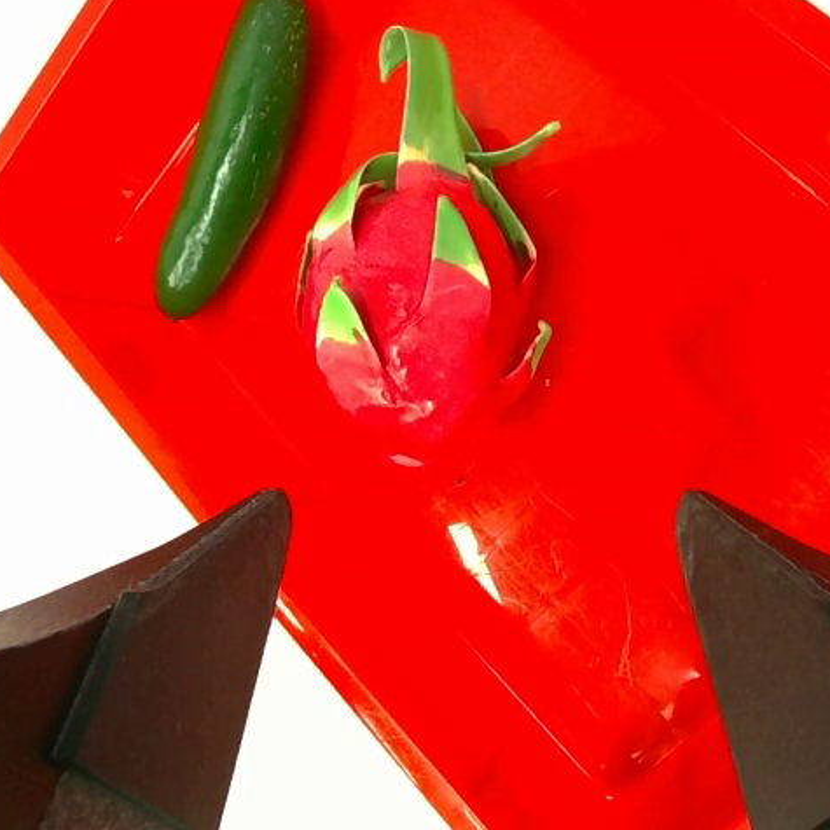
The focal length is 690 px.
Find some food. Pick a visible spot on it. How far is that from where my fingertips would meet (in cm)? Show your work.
Where the fingertips would meet: at (479, 507), depth: about 14.9 cm
Food: at (249, 121), depth: about 32.1 cm
Ahead = object depth - fingertip depth = 32.1 - 14.9 = 17.2 cm
Right of the fingertips: about -11.1 cm
Down from the fingertips: about -16.0 cm
Straight-line distance = sqrt(ahead^2 + right^2 + down^2) = sqrt(17.2^2 + (-11.1)^2 + (-16.0)^2) = 26.0 cm
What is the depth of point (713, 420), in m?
0.295
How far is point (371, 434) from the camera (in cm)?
25.9
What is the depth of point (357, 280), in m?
0.239
